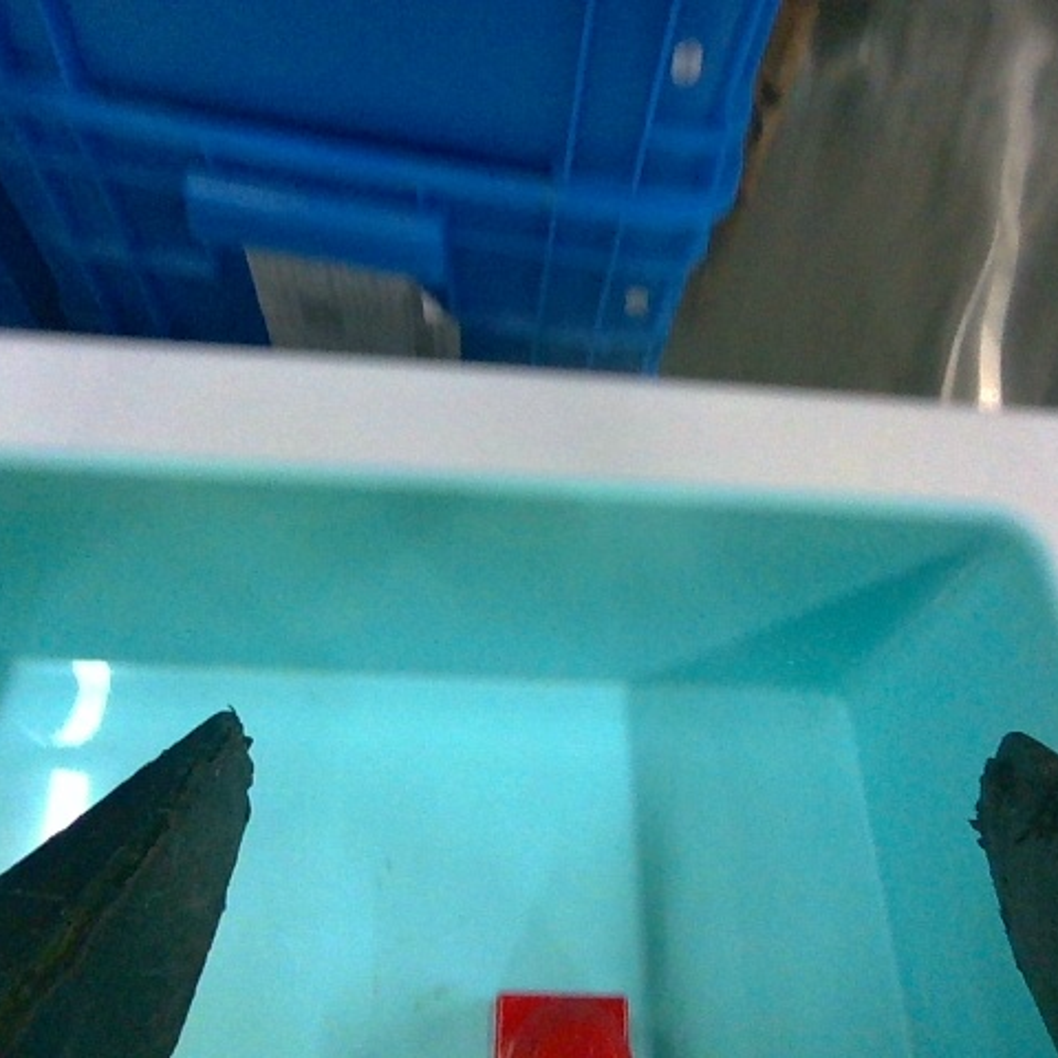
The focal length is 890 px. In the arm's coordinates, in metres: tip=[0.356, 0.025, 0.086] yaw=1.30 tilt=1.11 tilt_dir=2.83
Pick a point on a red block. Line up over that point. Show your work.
Red block: pixel (554, 1023)
Going straight down, the gripper lands at: (520, 967)
Gap right in the picture ≈ 0.007 m
Gap up in the picture ≈ -0.016 m
Picture right, in the arm's axes = (cos(yaw), sin(yaw)) = (cos(1.30), sin(1.30)) = (0.267, 0.964)
Picture up, in the arm's axes = (-sin(yaw), cos(yaw)) = (-0.964, 0.267)
Move = gap right × picture right + gap up × picture up = 0.007 × (0.267, 0.964) + (-0.016) × (-0.964, 0.267) = (0.017, 0.002) m
New position = tip + move = (0.356, 0.025) + (0.017, 0.002) = (0.373, 0.027) m
Distance to move = √(0.017² + 0.002²) = 0.017 m
Lined up to begin with (within 0.02 m)? 0.017 < 0.02, so yes
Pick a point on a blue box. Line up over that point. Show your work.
Blue box: pixel (646, 743)
Going straight down, the gripper lands at: (520, 967)
Gap right in the picture ≈ 0.038 m
Gap up in the picture ≈ 0.066 m
Picture right, in the arm's axes = (cos(yaw), sin(yaw)) = (cos(1.30), sin(1.30)) = (0.267, 0.964)
Picture up, in the arm's axes = (-sin(yaw), cos(yaw)) = (-0.964, 0.267)
Move = gap right × picture right + gap up × picture up = 0.038 × (0.267, 0.964) + 0.066 × (-0.964, 0.267) = (-0.053, 0.054) m
New position = tip + move = (0.356, 0.025) + (-0.053, 0.054) = (0.303, 0.079) m
Distance to move = √((-0.053)² + 0.054²) = 0.076 m
Lined up to begin with (within 0.02 m)? 0.076 ≥ 0.02, so no
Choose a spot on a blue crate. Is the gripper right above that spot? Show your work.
Blue crate: pixel (142, 199)
Going straight down, the gripper lands at: (520, 967)
Gap right in the picture ≈ -0.165 m
Gap up in the picture ≈ 0.276 m
Picture right, in the arm's axes = (cos(yaw), sin(yaw)) = (cos(1.30), sin(1.30)) = (0.267, 0.964)
Picture up, in the arm's axes = (-sin(yaw), cos(yaw)) = (-0.964, 0.267)
Move = gap right × picture right + gap up × picture up = -0.165 × (0.267, 0.964) + 0.276 × (-0.964, 0.267) = (-0.310, -0.085) m
New position = tip + move = (0.356, 0.025) + (-0.310, -0.085) = (0.046, -0.060) m
Distance to move = √((-0.310)² + (-0.085)²) = 0.321 m
Lined up (within 0.02 m)? 0.321 ≥ 0.02, so no
